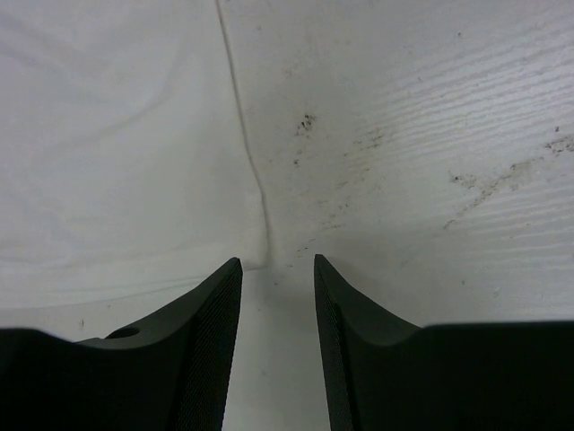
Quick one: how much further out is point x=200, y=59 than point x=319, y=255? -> ~2.8 cm
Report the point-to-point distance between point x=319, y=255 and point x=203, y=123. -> ~9.2 cm
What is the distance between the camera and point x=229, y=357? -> ~11.7 cm
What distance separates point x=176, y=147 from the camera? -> ~19.0 cm
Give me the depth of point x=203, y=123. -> ~18.2 cm
